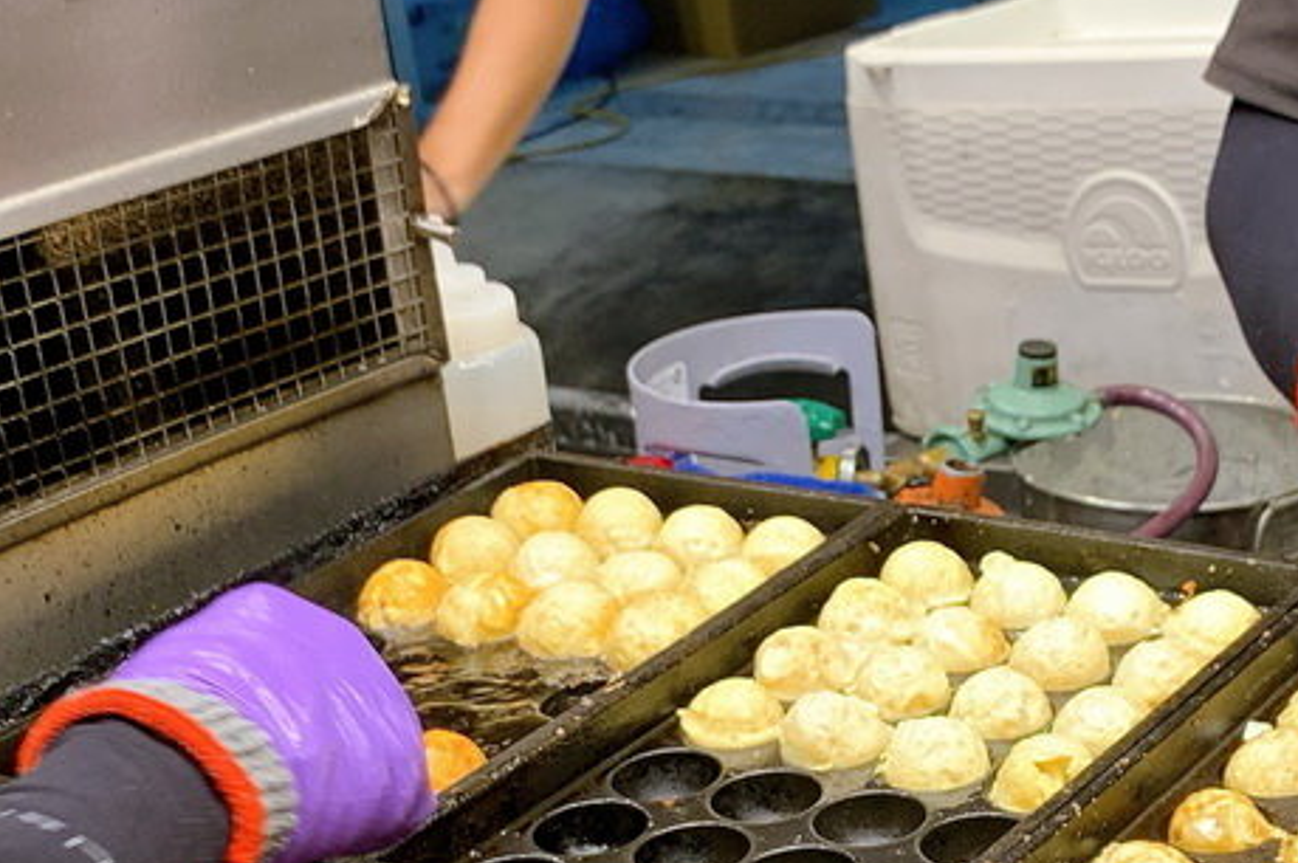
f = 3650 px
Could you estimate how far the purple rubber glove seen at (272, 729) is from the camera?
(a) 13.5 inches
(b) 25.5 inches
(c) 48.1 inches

(c)

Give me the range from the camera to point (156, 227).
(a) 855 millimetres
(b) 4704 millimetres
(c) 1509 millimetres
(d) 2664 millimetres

(c)

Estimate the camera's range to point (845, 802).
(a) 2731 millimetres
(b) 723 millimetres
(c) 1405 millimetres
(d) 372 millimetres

(c)

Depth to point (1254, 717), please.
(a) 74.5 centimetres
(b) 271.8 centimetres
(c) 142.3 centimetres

(c)

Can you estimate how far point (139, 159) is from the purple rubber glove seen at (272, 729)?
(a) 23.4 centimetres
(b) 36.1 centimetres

(b)

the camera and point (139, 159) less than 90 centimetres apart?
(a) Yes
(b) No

(b)

